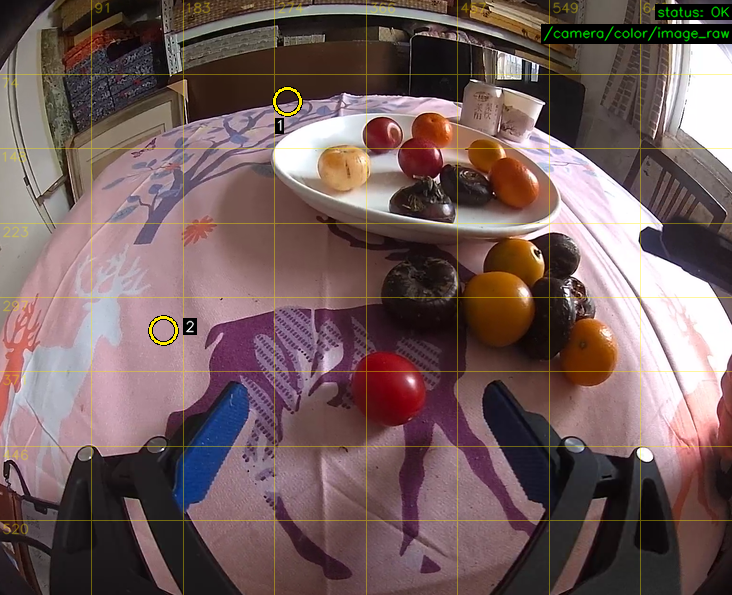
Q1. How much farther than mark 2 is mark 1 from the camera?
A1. Roughly 75.7 cm farther from the camera.

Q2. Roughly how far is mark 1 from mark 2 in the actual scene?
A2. Roughly 109.1 cm in a straight line.

